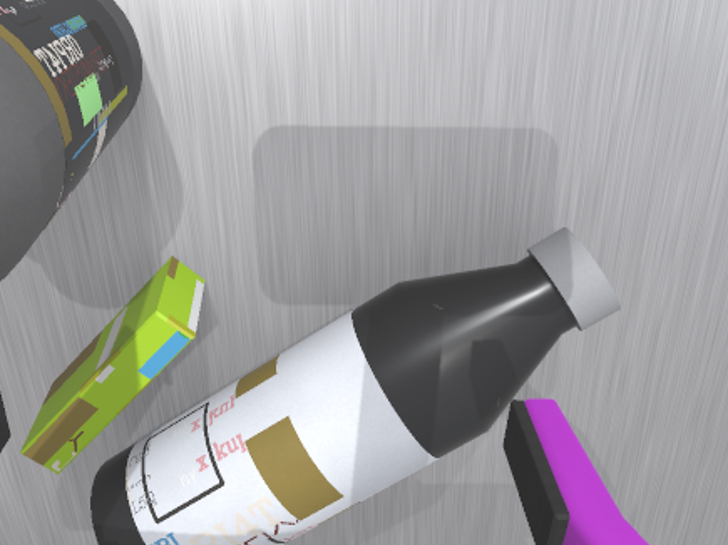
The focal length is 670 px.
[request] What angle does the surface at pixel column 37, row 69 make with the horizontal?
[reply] ~89°
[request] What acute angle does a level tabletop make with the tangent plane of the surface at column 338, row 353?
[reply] ~72°
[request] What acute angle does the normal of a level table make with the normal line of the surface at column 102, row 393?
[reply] ~0°
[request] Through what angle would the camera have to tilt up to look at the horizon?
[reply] ~62°
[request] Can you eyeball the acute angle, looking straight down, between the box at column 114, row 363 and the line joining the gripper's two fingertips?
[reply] ~48°
